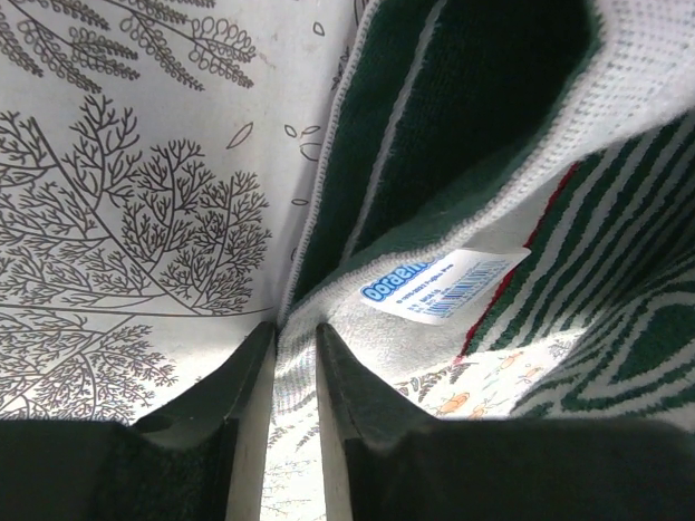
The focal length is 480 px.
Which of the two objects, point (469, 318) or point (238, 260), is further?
point (469, 318)

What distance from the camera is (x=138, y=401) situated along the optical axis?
14.0 cm

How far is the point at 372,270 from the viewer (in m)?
0.123

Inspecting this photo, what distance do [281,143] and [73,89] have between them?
0.143 ft

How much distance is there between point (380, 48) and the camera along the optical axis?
0.104 meters

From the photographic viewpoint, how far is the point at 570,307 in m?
0.224

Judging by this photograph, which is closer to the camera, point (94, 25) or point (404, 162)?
point (94, 25)

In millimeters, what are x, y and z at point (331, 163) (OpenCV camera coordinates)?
(-4, -24, 117)

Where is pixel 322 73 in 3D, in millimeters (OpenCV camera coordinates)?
(-5, -40, 102)

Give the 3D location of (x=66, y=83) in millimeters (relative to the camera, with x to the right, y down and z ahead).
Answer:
(-49, -31, 78)

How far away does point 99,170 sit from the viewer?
9.1 cm

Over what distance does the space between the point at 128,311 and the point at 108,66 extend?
0.199 ft

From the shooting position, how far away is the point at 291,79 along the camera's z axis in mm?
99

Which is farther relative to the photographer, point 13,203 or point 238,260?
point 238,260

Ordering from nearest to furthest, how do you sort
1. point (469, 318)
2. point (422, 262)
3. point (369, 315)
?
point (422, 262) < point (369, 315) < point (469, 318)

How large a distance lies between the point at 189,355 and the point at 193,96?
78 mm

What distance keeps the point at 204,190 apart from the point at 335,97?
0.117 ft

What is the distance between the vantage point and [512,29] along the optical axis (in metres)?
0.113

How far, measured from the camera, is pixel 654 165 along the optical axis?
0.174 m

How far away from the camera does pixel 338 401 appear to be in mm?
85

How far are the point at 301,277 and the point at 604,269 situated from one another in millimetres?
140

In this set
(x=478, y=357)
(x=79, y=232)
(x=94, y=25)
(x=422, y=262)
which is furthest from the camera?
(x=478, y=357)

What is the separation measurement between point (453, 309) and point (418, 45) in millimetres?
85
